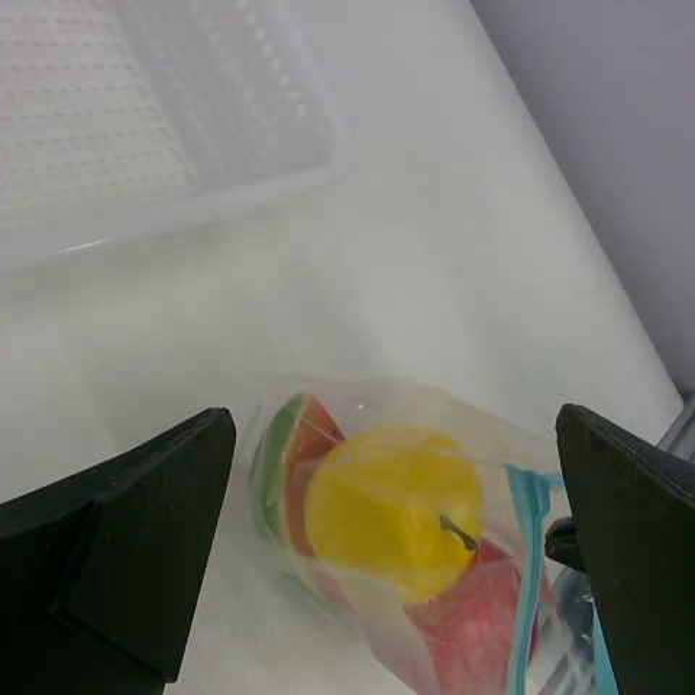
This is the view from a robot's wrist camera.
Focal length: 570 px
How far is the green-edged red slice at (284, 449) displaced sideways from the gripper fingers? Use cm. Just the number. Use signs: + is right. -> -5.3
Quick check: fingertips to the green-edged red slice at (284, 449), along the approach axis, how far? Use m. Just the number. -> 0.059
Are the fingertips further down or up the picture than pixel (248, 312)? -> down
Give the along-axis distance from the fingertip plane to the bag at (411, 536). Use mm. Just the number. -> 12
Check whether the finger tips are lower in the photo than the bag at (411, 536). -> no
